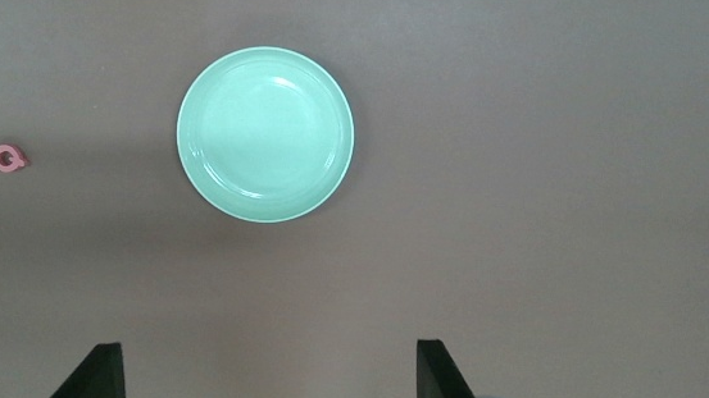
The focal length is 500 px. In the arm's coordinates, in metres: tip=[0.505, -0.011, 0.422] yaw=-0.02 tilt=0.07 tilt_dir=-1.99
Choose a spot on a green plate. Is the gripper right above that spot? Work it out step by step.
Green plate: at (264, 122)
Where the gripper would land: (299, 155)
Gap right in the picture ≈ -0.040 m
Gap up in the picture ≈ 0.040 m
Picture right, in the arm's axes = (cos(yaw), sin(yaw)) = (cos(-0.02), sin(-0.02)) = (1.000, -0.020)
Picture up, in the arm's axes = (-sin(yaw), cos(yaw)) = (0.020, 1.000)
Move = gap right × picture right + gap up × picture up = -0.040 × (1.000, -0.020) + 0.040 × (0.020, 1.000) = (-0.039, 0.041) m
Goal = tip + move = (0.505, -0.011) + (-0.039, 0.041) = (0.466, 0.030) m
Distance to move = √((-0.039)² + 0.041²) = 0.057 m
Lined up (within 0.02 m)? 0.057 ≥ 0.02, so no
